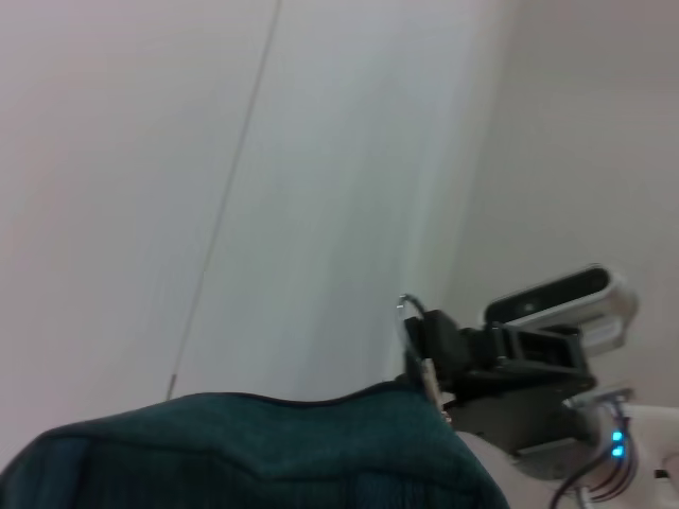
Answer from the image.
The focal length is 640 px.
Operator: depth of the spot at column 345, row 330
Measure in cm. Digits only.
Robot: 100.3
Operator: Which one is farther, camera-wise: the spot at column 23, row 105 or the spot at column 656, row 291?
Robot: spot at column 656, row 291
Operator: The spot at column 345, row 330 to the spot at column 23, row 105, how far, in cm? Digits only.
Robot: 65.8
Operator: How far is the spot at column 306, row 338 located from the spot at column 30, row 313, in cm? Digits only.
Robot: 46.7
